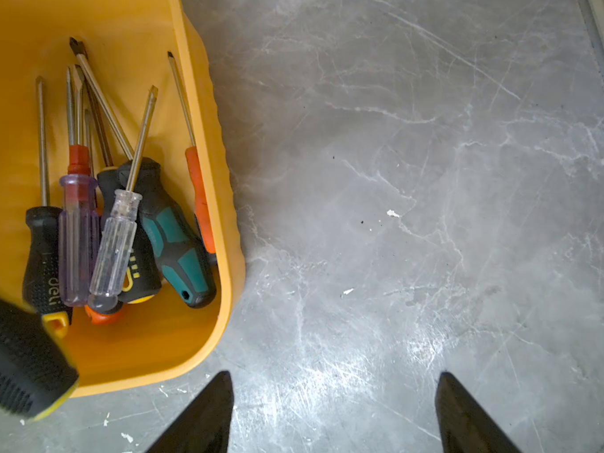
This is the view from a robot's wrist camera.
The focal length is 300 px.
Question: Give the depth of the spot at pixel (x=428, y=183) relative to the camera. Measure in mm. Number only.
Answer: 229

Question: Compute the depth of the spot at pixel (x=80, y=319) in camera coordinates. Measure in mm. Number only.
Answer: 241

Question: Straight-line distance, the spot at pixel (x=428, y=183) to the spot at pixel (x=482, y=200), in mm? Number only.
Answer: 44

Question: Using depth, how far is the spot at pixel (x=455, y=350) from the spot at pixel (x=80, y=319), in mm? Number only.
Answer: 291

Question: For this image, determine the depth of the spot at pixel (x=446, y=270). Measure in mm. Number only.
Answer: 231

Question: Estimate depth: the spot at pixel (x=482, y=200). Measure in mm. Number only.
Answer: 225

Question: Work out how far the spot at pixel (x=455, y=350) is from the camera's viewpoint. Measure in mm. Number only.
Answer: 234

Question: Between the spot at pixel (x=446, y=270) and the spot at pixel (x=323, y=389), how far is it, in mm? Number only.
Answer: 134

